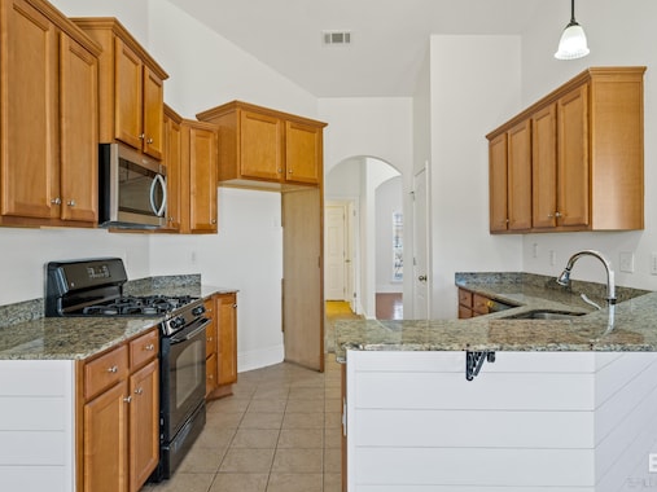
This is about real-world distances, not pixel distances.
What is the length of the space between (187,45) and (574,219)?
351cm

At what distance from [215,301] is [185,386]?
984 mm

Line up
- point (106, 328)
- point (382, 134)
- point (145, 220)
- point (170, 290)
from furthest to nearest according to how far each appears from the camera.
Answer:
point (382, 134) → point (170, 290) → point (145, 220) → point (106, 328)

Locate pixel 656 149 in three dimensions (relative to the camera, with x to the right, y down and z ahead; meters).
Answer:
(1.78, -0.53, 2.48)

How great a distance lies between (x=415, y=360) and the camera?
137 centimetres

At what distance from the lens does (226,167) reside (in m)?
3.91

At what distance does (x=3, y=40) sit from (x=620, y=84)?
2.99 metres

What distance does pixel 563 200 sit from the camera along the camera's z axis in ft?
9.68

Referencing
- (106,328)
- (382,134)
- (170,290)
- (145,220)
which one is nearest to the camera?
(106,328)

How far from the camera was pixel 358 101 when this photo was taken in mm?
5368

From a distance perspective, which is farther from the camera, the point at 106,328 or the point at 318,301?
the point at 318,301

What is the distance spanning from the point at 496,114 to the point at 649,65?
5.84ft

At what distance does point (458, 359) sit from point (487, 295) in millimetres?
2277

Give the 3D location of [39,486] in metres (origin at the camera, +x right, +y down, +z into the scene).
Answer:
(-1.02, 0.85, 1.60)

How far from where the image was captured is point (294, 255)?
4.72m

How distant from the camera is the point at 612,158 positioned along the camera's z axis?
8.61 ft

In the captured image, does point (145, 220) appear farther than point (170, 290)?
No

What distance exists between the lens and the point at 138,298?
291 centimetres

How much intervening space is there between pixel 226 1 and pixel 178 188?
1.70 metres

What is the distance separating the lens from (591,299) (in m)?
3.12

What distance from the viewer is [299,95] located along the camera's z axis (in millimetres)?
5117

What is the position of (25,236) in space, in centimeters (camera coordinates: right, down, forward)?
(-150, -5, 220)

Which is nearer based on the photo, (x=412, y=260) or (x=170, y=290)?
(x=170, y=290)
